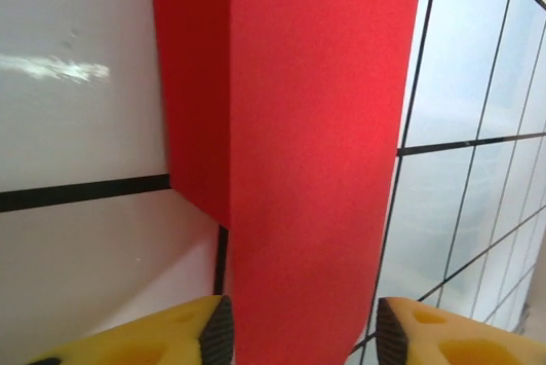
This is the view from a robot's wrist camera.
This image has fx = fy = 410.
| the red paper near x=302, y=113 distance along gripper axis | 2.5 centimeters |
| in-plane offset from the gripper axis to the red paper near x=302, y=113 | left by 0.1 centimeters, up by 4.0 centimeters |
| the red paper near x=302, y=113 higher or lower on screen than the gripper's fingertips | higher |
